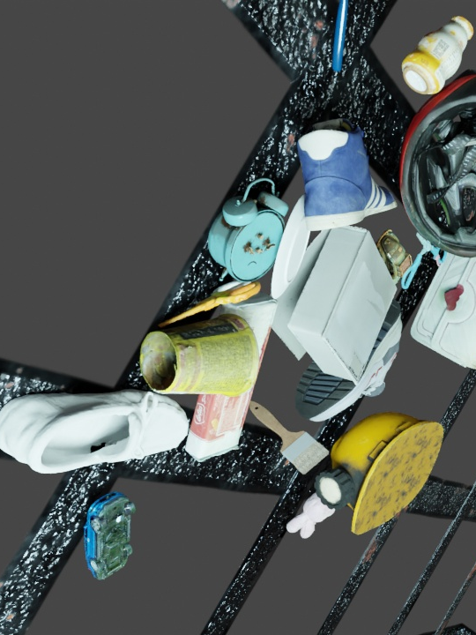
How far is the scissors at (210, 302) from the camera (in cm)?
93.1
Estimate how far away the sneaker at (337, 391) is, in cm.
126.0
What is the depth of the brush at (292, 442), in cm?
109.4
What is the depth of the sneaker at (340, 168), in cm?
100.0
